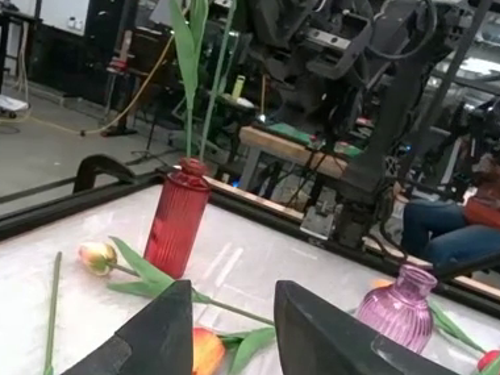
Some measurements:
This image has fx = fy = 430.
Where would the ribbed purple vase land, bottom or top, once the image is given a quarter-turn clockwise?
bottom
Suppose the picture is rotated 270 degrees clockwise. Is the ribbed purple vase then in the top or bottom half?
top
